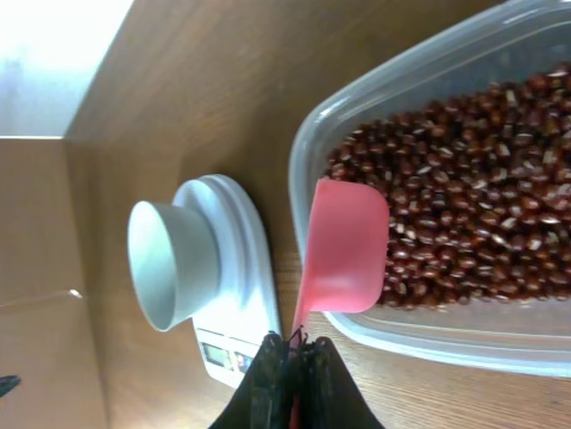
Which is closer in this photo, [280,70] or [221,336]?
[280,70]

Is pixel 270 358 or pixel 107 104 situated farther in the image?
pixel 107 104

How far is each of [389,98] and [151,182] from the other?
47.6cm

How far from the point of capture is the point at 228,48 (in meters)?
0.376

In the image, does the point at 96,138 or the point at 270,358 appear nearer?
the point at 270,358

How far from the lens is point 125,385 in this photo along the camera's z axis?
83.0 centimetres

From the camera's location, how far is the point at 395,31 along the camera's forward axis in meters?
0.230

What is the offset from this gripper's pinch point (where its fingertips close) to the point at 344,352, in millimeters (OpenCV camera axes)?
(41, 71, 200)

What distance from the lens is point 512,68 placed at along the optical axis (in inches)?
5.57

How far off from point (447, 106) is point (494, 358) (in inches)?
4.07

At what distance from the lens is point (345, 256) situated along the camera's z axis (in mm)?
108

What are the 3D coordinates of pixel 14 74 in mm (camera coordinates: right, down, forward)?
(-485, -251, 713)

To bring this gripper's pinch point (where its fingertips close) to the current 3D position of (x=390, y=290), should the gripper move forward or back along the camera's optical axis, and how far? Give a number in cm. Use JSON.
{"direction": "forward", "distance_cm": 9.1}

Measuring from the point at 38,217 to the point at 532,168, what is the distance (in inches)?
44.74

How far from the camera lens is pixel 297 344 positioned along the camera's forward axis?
86 millimetres

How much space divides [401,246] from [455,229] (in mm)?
26

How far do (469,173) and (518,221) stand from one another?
0.090 ft

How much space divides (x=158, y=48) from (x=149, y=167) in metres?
0.167

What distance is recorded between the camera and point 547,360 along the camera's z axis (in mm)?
116

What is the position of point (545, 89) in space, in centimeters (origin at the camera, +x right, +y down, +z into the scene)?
(10.0, -4.8, 14.2)

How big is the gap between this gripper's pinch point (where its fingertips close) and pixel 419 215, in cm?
10.3

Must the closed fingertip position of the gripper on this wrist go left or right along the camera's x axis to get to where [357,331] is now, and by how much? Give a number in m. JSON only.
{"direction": "right", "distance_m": 0.029}

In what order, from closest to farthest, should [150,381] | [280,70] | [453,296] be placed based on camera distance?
1. [453,296]
2. [280,70]
3. [150,381]

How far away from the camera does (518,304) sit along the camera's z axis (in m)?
0.154

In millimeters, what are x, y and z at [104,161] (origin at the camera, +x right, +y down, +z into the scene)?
(-351, -103, 768)

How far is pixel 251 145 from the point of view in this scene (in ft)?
1.194

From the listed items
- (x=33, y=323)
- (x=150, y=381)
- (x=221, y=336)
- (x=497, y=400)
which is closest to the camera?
(x=497, y=400)
